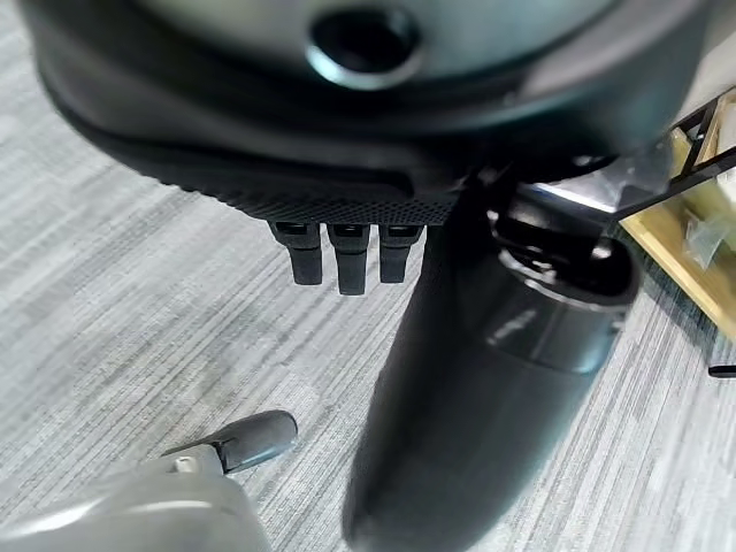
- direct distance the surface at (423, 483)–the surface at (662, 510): 999 millimetres.
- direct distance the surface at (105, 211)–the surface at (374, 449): 626 millimetres.
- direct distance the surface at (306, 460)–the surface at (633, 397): 731 millimetres.
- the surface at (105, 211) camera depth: 521 millimetres.
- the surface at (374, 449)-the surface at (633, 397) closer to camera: The surface at (374, 449).
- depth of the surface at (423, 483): 72 millimetres.
